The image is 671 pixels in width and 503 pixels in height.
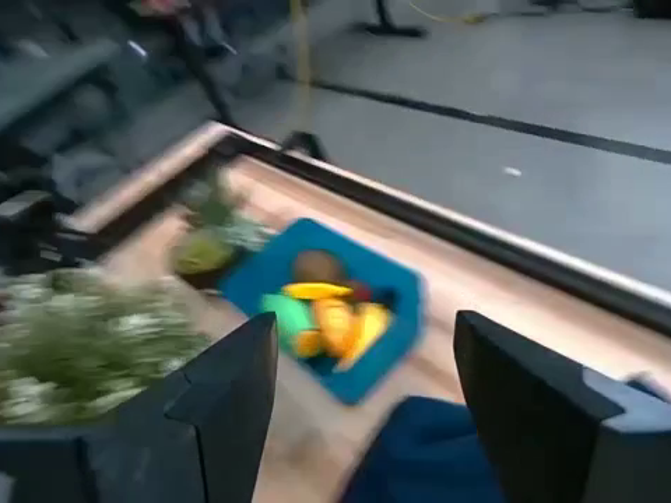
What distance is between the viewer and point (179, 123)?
321.9 centimetres

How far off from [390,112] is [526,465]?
2547 millimetres

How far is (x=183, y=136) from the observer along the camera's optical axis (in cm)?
306.8

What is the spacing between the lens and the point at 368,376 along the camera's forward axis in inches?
15.43

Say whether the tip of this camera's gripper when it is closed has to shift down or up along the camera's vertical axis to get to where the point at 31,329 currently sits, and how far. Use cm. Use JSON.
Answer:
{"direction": "down", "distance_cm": 2.7}

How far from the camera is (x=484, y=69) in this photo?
250.2 centimetres

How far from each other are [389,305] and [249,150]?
18.13 inches

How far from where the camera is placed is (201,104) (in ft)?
11.11

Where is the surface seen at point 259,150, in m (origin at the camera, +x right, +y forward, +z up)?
(-0.128, 0.765, 0.171)

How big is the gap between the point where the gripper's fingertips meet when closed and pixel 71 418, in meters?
0.24

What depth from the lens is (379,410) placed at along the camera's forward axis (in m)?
0.39

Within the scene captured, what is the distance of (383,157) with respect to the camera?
2197mm

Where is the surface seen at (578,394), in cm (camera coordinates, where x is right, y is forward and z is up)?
(3.5, 6.5, -2.1)

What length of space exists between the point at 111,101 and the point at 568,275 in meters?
3.81

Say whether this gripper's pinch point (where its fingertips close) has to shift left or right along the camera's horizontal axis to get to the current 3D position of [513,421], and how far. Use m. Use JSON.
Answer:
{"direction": "right", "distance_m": 0.022}

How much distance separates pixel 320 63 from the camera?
3.28 m

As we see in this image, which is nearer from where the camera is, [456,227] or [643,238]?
[456,227]

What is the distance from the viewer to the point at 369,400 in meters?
0.40

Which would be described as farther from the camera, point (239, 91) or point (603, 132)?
point (239, 91)

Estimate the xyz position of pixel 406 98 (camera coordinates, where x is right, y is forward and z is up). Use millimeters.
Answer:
(395, 2539, 855)

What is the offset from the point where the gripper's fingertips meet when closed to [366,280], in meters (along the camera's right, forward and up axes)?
(0.023, 0.360, -0.011)

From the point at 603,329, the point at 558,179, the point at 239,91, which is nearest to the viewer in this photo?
the point at 603,329

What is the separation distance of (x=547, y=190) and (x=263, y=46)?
2962mm

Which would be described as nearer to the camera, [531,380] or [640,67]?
[531,380]

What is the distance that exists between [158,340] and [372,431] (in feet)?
0.63

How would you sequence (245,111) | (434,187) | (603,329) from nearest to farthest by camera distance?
(603,329) < (434,187) < (245,111)

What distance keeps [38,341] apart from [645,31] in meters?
2.92
